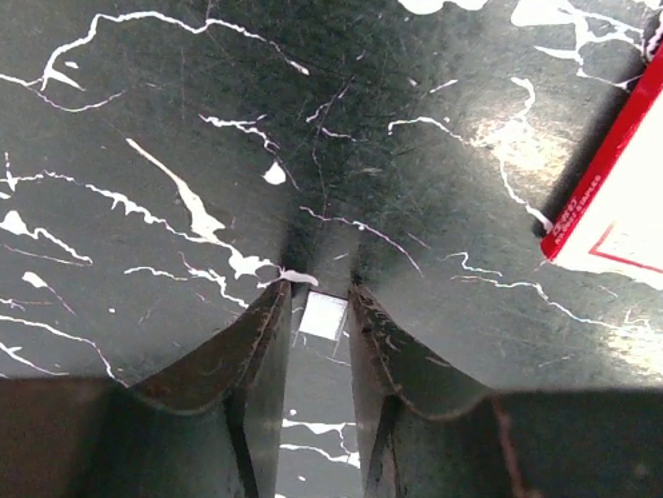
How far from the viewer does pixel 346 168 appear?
131mm

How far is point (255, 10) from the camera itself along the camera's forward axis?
0.11 meters

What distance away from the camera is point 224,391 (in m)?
0.07

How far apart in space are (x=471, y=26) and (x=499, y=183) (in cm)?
3.9

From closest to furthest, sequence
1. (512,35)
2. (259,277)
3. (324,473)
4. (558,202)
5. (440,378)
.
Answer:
1. (440,378)
2. (512,35)
3. (558,202)
4. (259,277)
5. (324,473)

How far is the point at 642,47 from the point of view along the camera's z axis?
0.352 ft

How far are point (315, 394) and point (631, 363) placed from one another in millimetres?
99

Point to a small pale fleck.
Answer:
(323, 315)

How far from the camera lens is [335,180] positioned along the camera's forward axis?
0.13m

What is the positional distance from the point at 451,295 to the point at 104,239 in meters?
0.10

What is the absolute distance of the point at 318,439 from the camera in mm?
193

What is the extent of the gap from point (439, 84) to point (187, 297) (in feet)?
0.32

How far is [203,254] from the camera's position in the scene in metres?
0.15

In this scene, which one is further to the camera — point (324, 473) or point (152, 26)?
point (324, 473)

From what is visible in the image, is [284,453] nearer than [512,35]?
No

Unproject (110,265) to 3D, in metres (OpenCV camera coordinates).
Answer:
(-0.067, 0.005, 0.157)

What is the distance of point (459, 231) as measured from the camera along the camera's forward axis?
137 millimetres

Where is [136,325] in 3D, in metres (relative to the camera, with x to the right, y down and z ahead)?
(-0.064, 0.025, 0.170)
